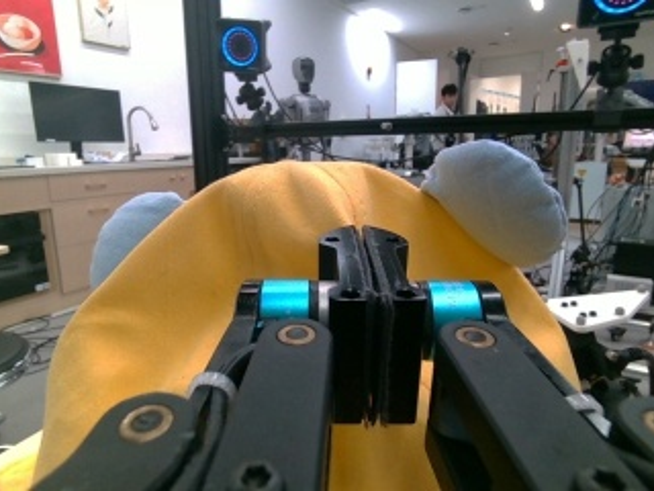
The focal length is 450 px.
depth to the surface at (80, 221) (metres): 2.7
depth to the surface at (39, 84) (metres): 2.8
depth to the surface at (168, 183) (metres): 3.2
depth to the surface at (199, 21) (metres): 1.2
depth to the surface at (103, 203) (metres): 2.8
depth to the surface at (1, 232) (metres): 2.3
